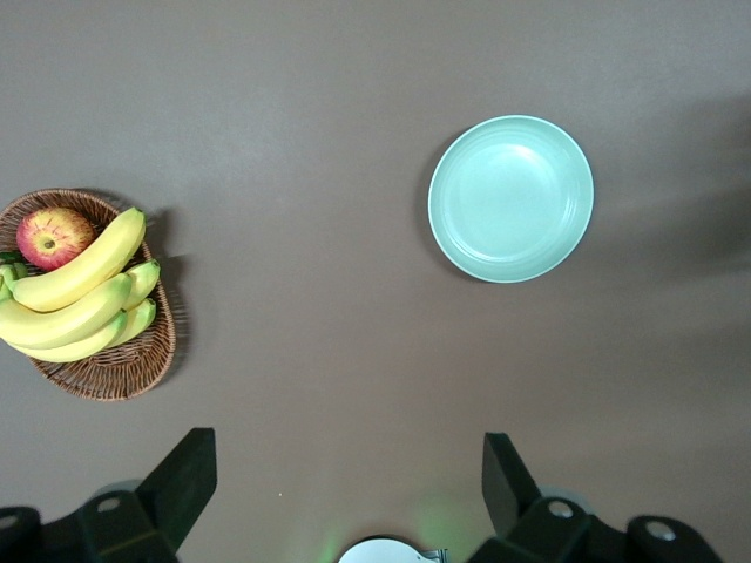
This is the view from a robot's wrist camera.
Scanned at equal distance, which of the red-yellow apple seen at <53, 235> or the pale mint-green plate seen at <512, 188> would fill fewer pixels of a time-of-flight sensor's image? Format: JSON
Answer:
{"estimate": "the red-yellow apple"}
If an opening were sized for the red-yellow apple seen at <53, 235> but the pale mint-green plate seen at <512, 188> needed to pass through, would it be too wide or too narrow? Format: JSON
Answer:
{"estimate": "too narrow"}
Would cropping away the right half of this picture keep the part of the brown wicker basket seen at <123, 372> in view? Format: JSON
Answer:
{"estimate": "yes"}
